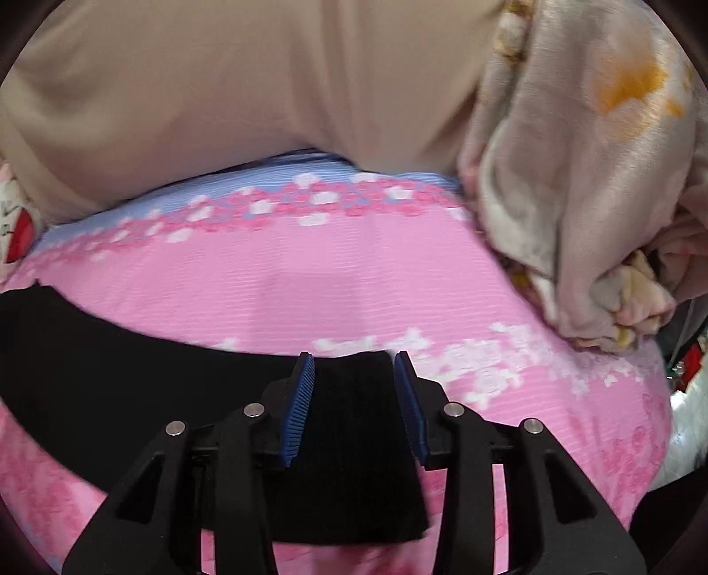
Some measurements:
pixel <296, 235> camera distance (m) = 0.32
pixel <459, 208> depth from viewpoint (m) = 0.37
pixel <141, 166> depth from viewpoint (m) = 0.36
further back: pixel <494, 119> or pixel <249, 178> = pixel <249, 178>
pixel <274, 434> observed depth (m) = 0.07
